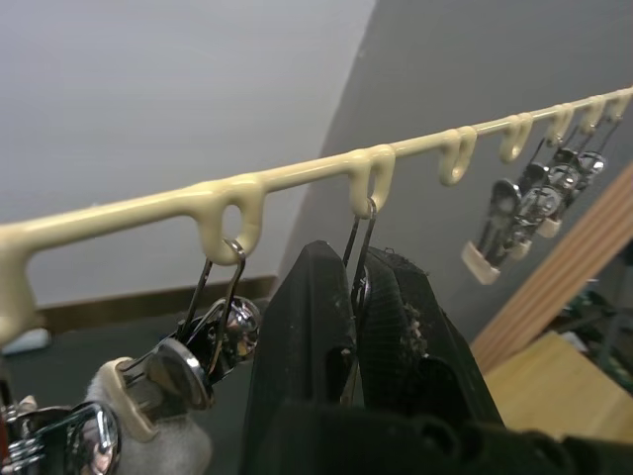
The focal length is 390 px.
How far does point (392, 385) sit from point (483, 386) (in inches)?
0.60

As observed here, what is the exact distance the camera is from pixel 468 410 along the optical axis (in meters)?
0.060

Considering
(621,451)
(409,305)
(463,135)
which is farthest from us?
(463,135)

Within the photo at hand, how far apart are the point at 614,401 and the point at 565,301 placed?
0.381 feet

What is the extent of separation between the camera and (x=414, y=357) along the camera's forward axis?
65 mm

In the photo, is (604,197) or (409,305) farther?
(604,197)

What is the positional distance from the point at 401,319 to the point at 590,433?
44.5 cm

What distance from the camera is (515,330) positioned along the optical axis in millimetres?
524

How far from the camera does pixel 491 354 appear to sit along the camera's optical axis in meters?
0.559

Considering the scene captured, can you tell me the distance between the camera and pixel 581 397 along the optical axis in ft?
1.381

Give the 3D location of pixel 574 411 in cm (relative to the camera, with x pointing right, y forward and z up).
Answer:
(27.3, 40.4, -18.2)

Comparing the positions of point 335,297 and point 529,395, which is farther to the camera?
point 529,395

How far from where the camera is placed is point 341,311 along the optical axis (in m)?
0.069

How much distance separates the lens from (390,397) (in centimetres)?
6.5

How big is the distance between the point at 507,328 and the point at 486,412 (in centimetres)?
53.7

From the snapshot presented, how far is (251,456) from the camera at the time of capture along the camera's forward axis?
0.199 feet

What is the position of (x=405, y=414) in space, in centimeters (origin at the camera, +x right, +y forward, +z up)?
(1.5, 6.4, -2.9)

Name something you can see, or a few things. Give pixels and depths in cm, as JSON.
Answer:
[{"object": "clip", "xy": [358, 287], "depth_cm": 8.8}]
